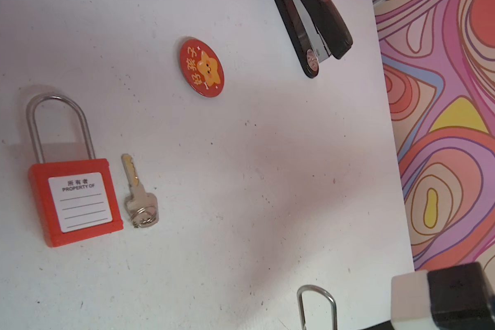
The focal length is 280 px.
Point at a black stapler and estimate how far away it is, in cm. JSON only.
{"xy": [314, 24], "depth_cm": 36.3}
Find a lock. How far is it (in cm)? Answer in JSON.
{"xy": [70, 186], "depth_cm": 16.4}
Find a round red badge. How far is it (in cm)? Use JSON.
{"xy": [202, 70], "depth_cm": 25.9}
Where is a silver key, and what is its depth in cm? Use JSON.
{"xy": [142, 202], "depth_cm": 21.0}
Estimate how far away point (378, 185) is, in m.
0.564
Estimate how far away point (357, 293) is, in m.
0.460
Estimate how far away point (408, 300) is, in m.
0.144
